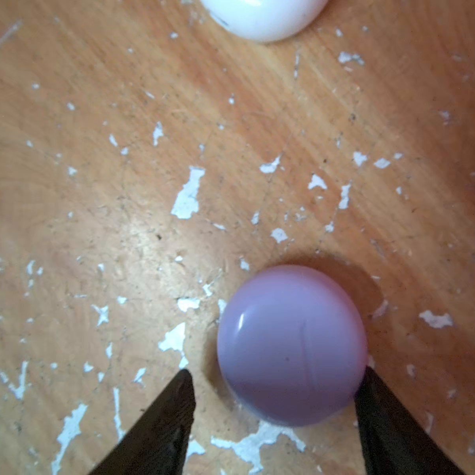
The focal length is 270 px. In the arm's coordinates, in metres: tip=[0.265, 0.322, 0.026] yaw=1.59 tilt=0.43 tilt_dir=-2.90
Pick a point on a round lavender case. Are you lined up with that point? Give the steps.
Round lavender case: pixel (293, 353)
Spot straight below the gripper: (272, 381)
Error right in the picture ≈ 0.007 m
Error up in the picture ≈ 0.015 m
Picture right, in the arm's axes = (cos(yaw), sin(yaw)) = (cos(1.59), sin(1.59)) = (-0.019, 1.000)
Picture up, in the arm's axes = (-sin(yaw), cos(yaw)) = (-1.000, -0.019)
Move = error right * picture right + error up * picture up = 0.007 * (-0.019, 1.000) + 0.015 * (-1.000, -0.019) = (-0.015, 0.007) m
New position = tip + move = (0.265, 0.322) + (-0.015, 0.007) = (0.250, 0.329) m
Distance to move = sqrt((-0.015)^2 + 0.007^2) = 0.017 m
Lined up (within 0.02 m)? 0.017 < 0.02, so yes
